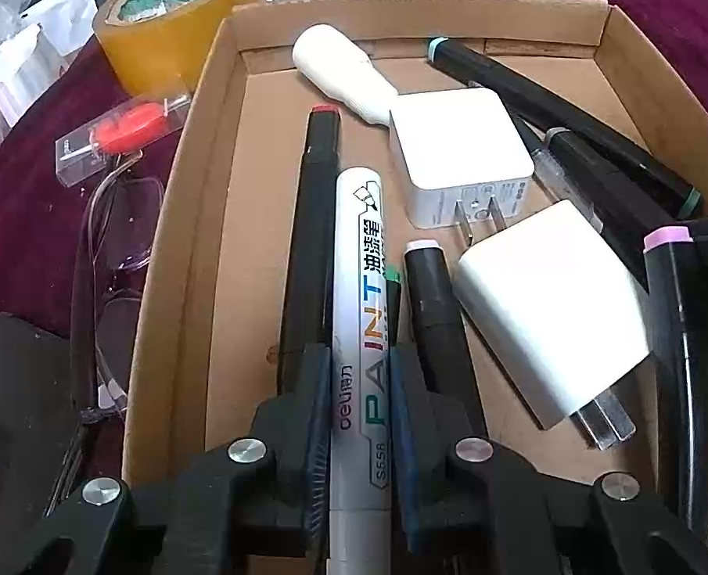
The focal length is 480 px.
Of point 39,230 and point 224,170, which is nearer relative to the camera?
point 224,170

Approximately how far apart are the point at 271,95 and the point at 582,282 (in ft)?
0.546

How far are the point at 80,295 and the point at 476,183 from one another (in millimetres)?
145

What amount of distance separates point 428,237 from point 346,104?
0.073 meters

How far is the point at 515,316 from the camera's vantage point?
125 millimetres

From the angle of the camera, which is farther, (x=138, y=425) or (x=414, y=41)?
(x=414, y=41)

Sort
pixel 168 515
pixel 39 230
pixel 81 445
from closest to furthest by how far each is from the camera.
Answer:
pixel 168 515 → pixel 81 445 → pixel 39 230

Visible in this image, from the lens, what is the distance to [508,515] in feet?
0.216

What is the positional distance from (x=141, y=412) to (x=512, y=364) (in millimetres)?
101

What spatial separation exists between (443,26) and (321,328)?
164 millimetres

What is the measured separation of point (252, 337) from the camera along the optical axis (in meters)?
0.158

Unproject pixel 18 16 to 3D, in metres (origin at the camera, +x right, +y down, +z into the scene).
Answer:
(-0.700, -0.531, 0.695)

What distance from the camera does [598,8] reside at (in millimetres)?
196

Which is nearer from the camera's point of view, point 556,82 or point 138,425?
point 138,425

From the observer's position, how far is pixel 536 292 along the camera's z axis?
0.418 ft

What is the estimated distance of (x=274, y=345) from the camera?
156 millimetres

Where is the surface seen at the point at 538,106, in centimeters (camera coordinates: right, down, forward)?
(8.0, -7.6, 18.7)

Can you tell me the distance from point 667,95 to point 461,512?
200 mm

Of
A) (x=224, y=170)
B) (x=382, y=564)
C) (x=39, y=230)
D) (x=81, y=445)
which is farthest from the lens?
(x=39, y=230)

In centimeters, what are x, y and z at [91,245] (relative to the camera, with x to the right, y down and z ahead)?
(-10.2, -1.4, 16.8)

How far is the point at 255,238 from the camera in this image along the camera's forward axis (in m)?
0.177

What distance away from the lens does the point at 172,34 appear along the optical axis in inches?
8.68

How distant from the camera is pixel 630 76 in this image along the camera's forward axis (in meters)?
0.196
